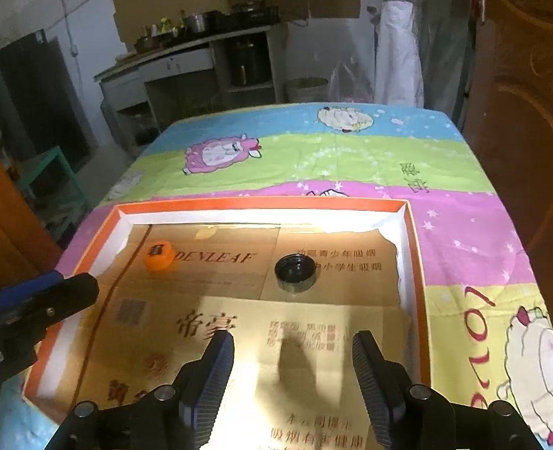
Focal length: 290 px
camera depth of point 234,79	158.3 centimetres.
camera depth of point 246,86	158.8 centimetres.
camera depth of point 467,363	14.8 centimetres.
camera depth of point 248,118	48.8 centimetres.
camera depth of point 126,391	17.1 centimetres.
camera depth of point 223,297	21.5 centimetres.
